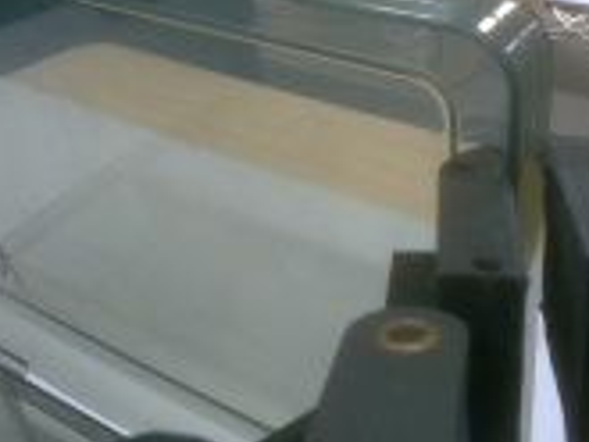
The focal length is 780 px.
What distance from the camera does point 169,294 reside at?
0.208 meters

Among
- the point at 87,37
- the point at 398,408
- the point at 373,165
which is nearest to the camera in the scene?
the point at 398,408

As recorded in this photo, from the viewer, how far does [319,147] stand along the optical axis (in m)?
0.135

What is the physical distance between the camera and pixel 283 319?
0.184 meters

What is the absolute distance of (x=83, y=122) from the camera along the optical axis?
18.7 cm

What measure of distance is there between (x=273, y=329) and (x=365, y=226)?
0.181 ft

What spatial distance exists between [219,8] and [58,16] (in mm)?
56

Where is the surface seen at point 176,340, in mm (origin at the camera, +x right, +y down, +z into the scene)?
(-29, 31, 217)

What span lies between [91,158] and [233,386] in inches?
2.70

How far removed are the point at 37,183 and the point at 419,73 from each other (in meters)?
0.140

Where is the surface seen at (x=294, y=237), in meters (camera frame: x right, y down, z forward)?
(0.001, 0.003, 0.165)

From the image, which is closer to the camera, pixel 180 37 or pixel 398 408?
pixel 398 408

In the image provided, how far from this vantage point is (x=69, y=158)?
0.200 m

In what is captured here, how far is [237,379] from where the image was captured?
8.28 inches

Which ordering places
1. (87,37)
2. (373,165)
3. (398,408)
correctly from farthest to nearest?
(87,37), (373,165), (398,408)

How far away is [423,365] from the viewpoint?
6.4 centimetres

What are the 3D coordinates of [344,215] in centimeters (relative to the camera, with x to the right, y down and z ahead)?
(1.0, -0.1, 14.5)

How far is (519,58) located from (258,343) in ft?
0.395

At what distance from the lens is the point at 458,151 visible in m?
0.107

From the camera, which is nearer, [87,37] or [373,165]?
[373,165]

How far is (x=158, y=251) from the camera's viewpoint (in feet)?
0.656
